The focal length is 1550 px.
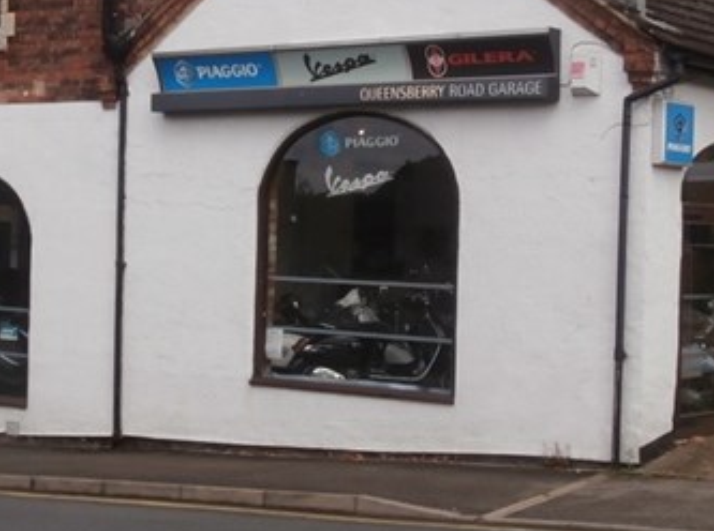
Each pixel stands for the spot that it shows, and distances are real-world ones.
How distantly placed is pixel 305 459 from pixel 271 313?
1.54 meters

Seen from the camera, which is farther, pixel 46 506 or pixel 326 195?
pixel 326 195

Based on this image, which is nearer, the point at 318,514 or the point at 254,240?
the point at 318,514

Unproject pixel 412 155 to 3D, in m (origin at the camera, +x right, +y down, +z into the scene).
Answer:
(0.50, -1.01, 14.20)

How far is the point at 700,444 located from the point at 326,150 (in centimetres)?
427

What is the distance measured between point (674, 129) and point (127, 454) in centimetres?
608

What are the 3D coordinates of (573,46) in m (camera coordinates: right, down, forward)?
(1.82, -1.85, 13.22)

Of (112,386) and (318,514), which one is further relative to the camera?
(112,386)

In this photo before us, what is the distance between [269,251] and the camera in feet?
49.4

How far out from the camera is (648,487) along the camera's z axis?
12.1 m

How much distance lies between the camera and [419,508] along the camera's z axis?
37.3ft

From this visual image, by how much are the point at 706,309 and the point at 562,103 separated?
2431 mm

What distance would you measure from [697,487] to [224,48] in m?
6.19

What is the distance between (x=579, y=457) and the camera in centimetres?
1320

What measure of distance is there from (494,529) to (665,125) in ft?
13.4

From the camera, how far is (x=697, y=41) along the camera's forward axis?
44.0ft

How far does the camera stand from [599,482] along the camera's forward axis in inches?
492

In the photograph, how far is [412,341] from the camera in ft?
46.9

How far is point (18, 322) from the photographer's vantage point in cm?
1696

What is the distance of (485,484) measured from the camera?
12532mm

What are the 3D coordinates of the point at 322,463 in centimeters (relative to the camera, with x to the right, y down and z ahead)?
(-31, 178, 1404)
